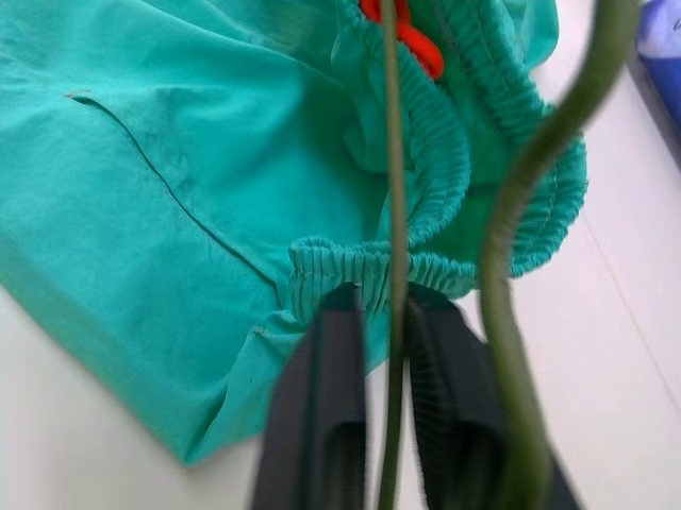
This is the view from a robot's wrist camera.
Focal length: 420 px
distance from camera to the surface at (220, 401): 132 millimeters
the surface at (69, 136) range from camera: 139 millimeters
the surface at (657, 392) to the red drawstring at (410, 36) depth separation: 150 millimeters
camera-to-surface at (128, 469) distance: 125 millimeters
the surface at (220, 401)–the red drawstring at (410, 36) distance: 123 millimeters
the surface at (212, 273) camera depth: 147 millimeters
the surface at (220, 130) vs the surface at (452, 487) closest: the surface at (452, 487)
